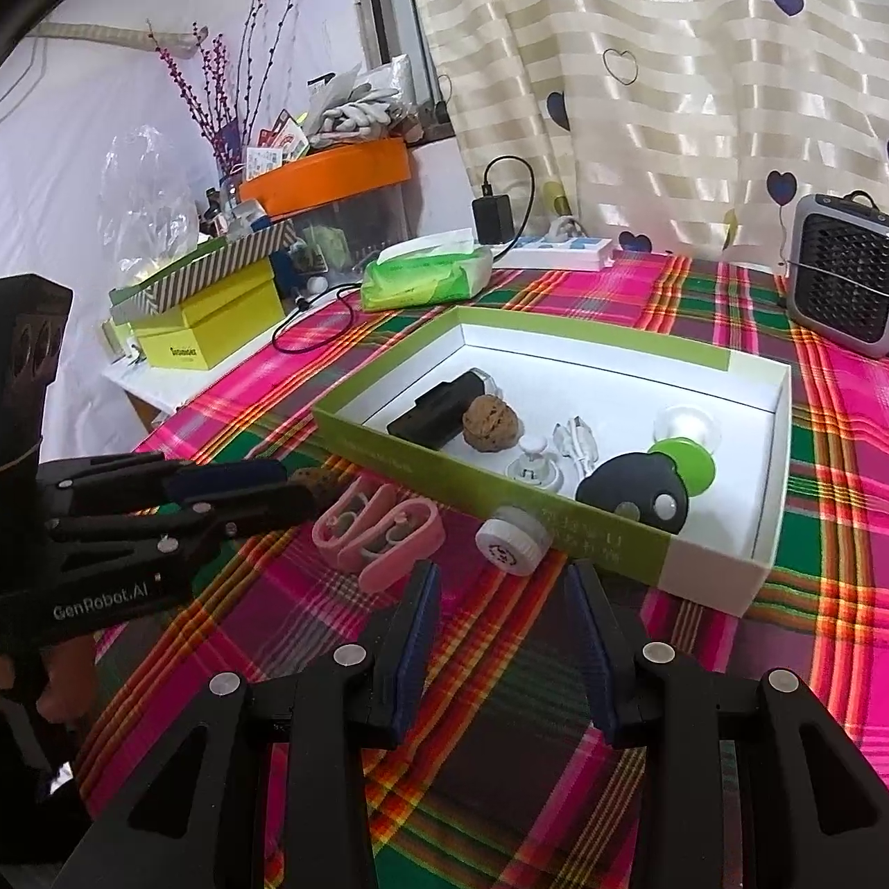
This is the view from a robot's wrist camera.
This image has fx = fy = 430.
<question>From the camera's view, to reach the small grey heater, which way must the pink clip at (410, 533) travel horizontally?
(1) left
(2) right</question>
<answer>(2) right</answer>
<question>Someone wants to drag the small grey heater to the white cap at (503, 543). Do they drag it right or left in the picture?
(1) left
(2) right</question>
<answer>(1) left</answer>
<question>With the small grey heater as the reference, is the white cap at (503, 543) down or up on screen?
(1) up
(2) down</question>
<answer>(2) down</answer>
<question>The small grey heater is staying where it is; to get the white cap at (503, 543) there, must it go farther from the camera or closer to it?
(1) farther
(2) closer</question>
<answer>(1) farther</answer>
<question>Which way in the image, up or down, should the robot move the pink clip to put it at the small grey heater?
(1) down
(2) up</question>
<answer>(2) up</answer>
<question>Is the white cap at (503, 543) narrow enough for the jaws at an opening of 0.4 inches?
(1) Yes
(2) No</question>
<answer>(2) No</answer>
